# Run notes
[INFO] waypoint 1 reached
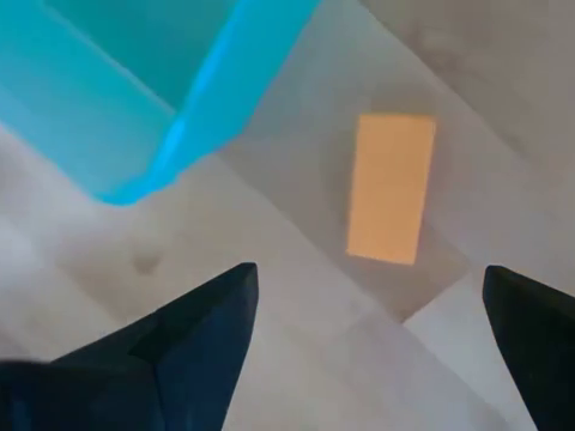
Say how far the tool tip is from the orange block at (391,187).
61 mm.
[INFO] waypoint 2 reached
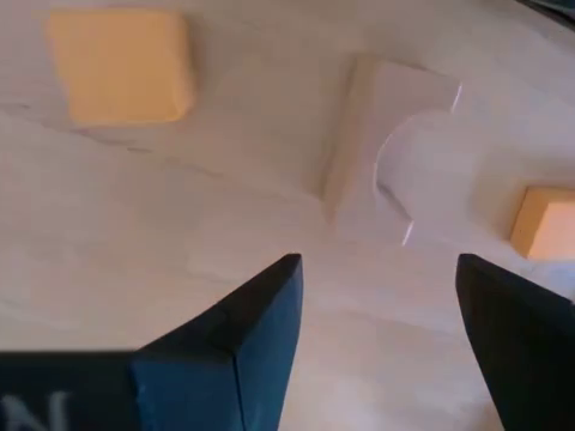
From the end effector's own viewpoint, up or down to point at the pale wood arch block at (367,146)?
Up.
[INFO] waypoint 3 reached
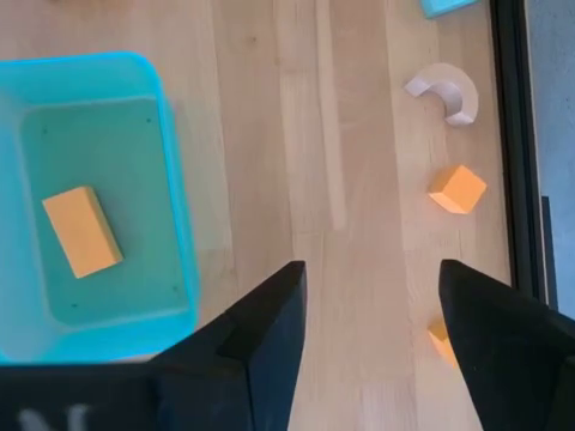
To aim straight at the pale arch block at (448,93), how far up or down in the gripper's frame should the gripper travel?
35 mm up.
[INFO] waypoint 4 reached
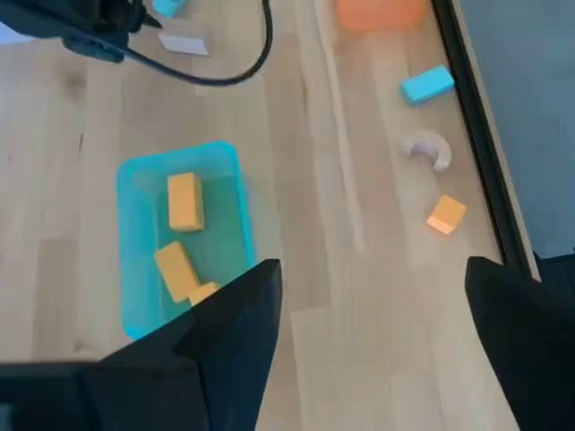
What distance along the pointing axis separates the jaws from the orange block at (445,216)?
299 mm.
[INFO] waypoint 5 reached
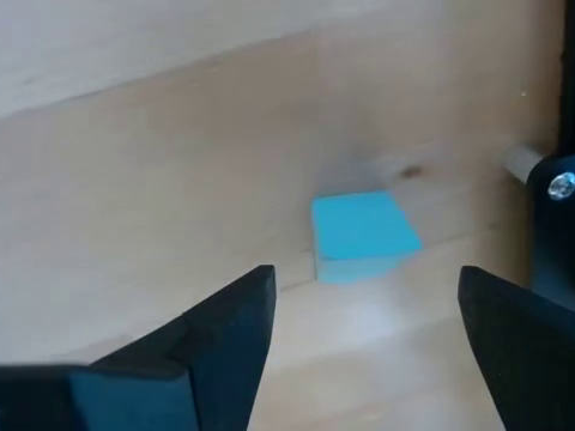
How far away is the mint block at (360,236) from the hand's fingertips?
21 mm.
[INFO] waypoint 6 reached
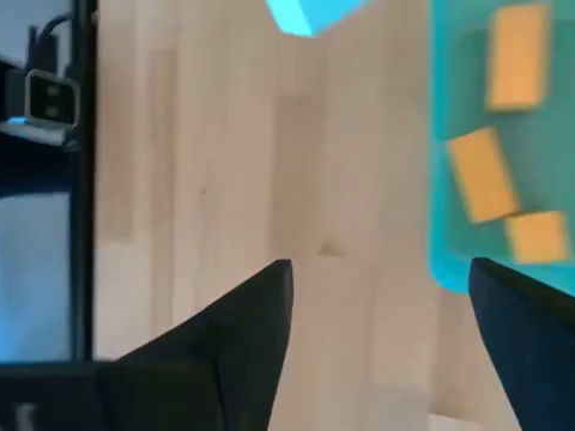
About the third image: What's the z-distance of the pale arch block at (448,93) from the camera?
325 mm.
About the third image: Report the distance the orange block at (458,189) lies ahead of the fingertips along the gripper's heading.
205 mm.
